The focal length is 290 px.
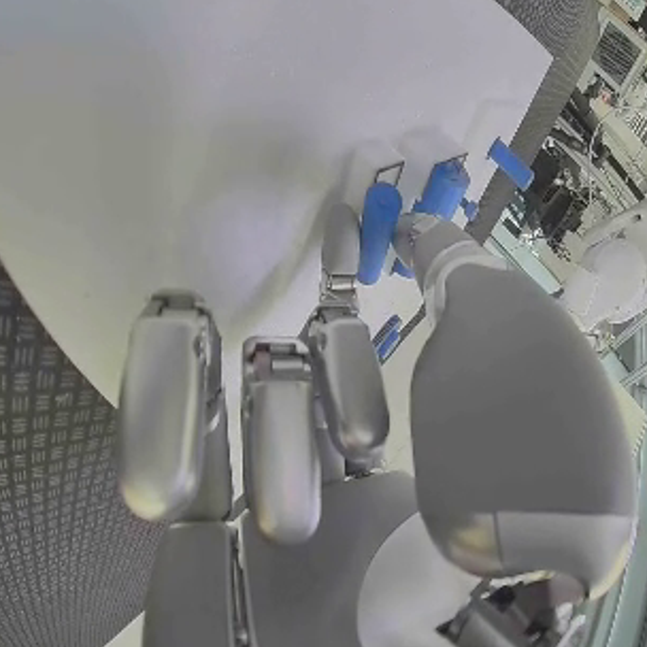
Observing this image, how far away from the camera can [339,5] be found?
0.198 ft

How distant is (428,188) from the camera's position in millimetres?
124

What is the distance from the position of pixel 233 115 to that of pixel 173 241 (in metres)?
0.033

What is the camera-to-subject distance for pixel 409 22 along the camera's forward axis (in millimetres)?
76

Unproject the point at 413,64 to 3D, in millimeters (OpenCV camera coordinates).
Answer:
(32, -84, 92)

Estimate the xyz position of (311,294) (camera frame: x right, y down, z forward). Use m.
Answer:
(-0.006, -0.012, 0.156)

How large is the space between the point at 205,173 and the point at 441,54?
0.348 feet

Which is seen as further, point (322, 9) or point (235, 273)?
point (235, 273)

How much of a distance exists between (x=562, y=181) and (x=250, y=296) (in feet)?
5.962

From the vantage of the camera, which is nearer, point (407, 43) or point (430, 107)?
point (407, 43)

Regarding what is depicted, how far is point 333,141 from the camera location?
0.313 ft

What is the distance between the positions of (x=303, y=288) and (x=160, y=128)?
0.095m

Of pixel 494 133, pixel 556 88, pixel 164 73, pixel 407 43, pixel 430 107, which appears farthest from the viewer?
pixel 556 88

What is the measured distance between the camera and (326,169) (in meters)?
0.103

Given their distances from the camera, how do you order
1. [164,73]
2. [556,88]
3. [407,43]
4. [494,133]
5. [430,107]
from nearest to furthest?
[164,73]
[407,43]
[430,107]
[494,133]
[556,88]

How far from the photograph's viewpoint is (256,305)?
12.6 centimetres

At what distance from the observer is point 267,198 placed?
9.4cm

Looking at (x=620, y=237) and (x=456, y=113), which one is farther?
(x=620, y=237)

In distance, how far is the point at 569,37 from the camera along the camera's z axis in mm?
168

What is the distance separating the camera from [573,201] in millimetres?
1161

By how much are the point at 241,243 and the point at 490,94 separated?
0.585ft

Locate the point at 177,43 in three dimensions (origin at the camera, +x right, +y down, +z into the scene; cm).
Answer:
(-3.4, -4.6, 4.6)
